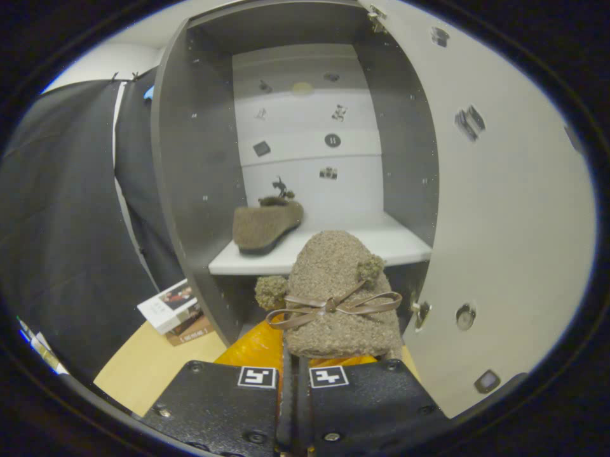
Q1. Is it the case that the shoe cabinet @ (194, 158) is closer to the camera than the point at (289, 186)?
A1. Yes

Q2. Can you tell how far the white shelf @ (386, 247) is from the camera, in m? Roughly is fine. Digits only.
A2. 0.34

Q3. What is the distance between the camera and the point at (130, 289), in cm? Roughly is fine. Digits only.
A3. 67

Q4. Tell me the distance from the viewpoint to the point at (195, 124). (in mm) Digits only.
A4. 271

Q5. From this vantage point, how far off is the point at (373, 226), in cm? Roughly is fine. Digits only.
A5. 44

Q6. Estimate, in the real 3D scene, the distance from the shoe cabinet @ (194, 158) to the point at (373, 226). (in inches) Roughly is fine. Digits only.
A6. 15

